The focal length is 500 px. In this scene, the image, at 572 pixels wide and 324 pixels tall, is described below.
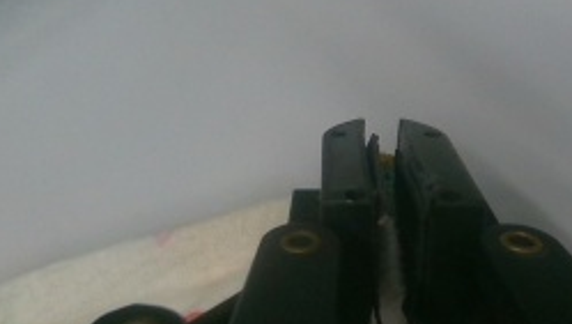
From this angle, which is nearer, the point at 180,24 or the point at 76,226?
the point at 76,226

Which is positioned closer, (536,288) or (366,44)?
(536,288)

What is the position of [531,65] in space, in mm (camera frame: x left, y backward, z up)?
(-73, -141, 29)

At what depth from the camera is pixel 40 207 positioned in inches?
6.32

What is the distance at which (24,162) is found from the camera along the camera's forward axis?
169 millimetres

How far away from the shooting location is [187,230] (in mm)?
146

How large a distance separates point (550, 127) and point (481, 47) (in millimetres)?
33

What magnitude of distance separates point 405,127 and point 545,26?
0.253 feet

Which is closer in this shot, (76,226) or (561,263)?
(561,263)

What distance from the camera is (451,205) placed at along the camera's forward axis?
74 mm

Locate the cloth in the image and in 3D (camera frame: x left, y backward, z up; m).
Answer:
(72, 302), at (0.059, -0.145, -0.039)

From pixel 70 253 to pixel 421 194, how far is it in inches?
4.43

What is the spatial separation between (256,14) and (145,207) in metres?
0.074

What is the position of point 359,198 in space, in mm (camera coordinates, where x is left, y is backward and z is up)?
(-12, -80, -6)

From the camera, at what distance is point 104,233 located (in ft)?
0.498

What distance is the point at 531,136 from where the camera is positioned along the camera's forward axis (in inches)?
5.21

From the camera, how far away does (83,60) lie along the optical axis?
18.1 cm

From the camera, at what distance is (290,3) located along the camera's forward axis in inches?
6.72
